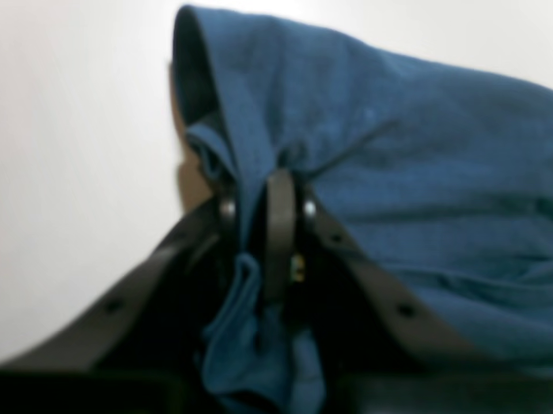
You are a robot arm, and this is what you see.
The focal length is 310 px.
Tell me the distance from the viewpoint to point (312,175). about 0.122 metres
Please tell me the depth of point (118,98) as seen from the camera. about 0.109 metres
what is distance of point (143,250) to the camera about 0.109 metres
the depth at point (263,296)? about 0.104 metres
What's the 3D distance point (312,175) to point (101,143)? about 0.078 metres
